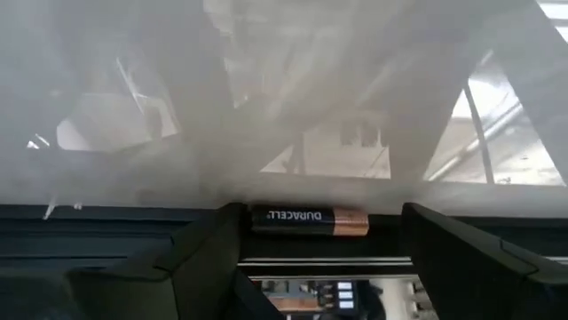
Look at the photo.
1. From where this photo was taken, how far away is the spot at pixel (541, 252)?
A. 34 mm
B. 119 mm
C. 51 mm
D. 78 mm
B
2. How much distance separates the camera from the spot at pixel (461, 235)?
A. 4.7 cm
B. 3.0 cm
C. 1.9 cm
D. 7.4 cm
D
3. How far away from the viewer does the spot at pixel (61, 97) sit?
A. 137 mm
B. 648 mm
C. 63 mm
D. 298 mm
C
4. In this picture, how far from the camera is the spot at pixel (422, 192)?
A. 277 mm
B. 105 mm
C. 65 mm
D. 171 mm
B
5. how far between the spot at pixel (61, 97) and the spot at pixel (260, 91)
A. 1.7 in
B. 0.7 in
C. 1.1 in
A
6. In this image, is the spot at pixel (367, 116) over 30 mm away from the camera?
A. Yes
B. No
A
